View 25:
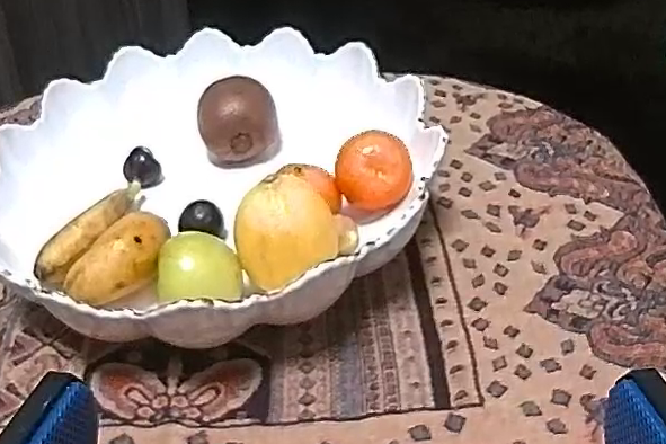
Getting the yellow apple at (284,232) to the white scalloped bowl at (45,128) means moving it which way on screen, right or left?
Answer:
left
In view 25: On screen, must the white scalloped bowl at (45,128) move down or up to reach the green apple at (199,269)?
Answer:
down
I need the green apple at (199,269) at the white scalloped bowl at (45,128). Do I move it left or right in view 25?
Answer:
left
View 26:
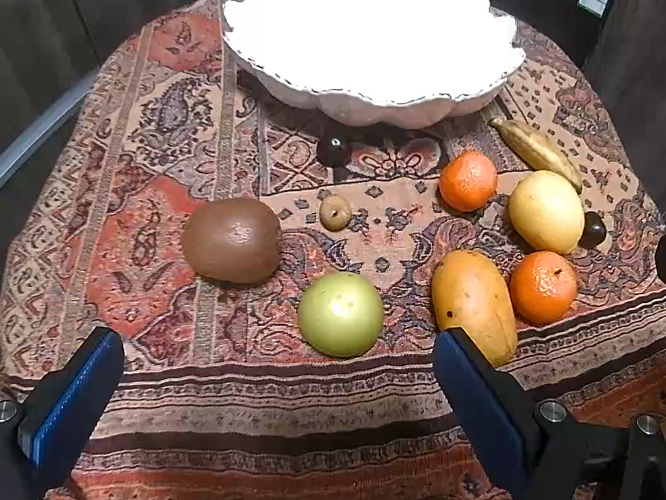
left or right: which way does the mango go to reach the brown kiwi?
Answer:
left
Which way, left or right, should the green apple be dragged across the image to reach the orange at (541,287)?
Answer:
right
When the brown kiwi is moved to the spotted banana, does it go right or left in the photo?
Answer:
right
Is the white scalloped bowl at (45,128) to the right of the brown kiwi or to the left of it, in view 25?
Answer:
left
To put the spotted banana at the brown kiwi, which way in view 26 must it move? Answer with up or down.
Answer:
down
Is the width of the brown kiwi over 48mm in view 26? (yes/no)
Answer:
yes
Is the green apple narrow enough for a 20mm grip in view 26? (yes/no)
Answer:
no
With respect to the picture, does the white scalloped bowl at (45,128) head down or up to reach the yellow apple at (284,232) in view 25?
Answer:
down
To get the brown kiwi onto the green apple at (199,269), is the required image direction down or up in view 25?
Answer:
down
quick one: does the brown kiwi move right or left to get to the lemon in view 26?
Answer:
right
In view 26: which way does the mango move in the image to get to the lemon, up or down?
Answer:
up
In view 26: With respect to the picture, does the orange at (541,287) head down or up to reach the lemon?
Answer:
up
